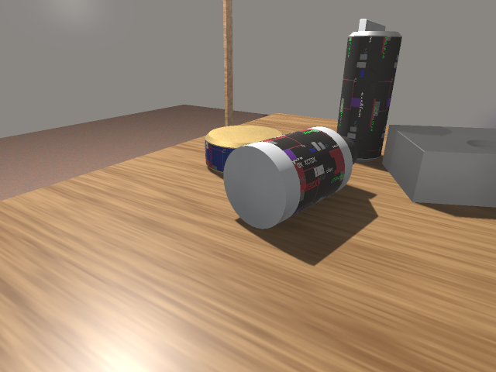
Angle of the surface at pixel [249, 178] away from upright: 0°
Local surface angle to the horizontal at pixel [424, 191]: 90°
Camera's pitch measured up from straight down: 67°
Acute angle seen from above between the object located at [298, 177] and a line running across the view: 46°
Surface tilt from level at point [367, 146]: 90°
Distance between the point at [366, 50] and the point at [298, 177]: 8 inches
